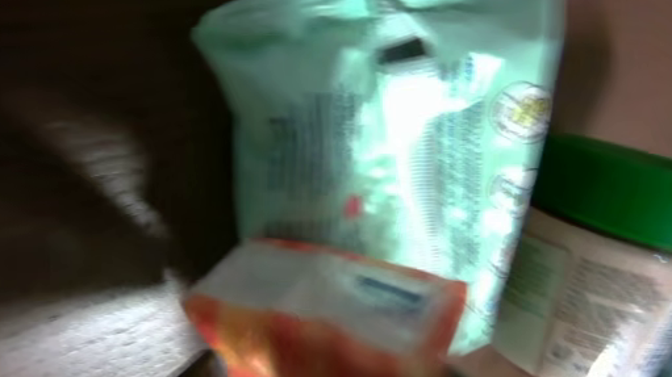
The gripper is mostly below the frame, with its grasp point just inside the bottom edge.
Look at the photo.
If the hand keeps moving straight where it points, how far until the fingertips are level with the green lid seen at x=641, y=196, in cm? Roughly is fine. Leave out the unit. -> 5
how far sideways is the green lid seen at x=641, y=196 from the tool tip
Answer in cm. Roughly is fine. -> 10 right
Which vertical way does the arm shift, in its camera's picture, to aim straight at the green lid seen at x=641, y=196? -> up
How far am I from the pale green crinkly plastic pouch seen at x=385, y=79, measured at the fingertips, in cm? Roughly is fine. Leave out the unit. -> 6
